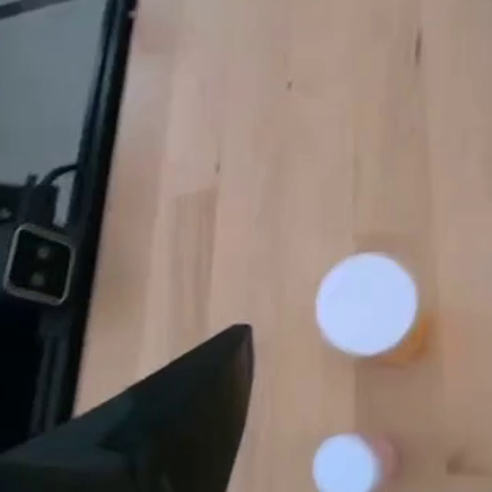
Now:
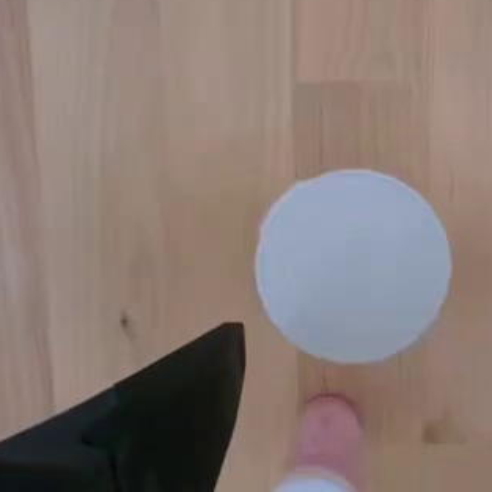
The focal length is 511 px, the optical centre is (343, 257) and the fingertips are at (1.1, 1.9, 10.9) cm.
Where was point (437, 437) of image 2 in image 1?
[459, 469]
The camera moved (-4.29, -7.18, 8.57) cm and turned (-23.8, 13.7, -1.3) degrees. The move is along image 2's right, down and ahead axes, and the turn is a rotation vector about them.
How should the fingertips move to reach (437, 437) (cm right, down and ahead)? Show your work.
In image 1: (459, 469)
Lens distortion: small
Corrected for the turn = (459, 469) rotated by (23.8, -13.7, 1.3) degrees = (327, 244)
Parallax in y = 244 − 437 = -193 px
Pixels from centre = 244 − 257 = -13 px
Depth = (focal length × move down − pixels from centre × move ahead) ÷ parallax = (511 × (-7.18) − (-13) × 8.57) ÷ (-193) = (-3668.98 − (-111.41)) ÷ (-193) = -3557.57 ÷ (-193) = 18.4 cm
Right of the camera = (x − centre x) × depth ÷ focal length = (437 − 343) × 18.4 ÷ 511 = 3.4 cm
Down from the camera = (y − centre y) × depth ÷ focal length = (437 − 257) × 18.4 ÷ 511 = 6.5 cm
Offset = (right, down, depth) − fingertips = (3.4, 6.5, 18.4) − (1.1, 1.9, 10.9) = (2.3, 4.6, 7.5) cm
Between the fingers? no
